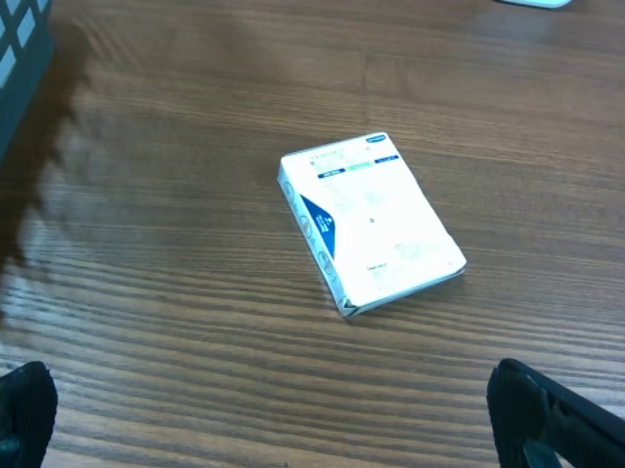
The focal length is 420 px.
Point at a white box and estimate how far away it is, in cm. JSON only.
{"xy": [384, 248], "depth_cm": 24.9}
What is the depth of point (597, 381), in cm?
24.8
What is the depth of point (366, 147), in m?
0.283
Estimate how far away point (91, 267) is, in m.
0.251
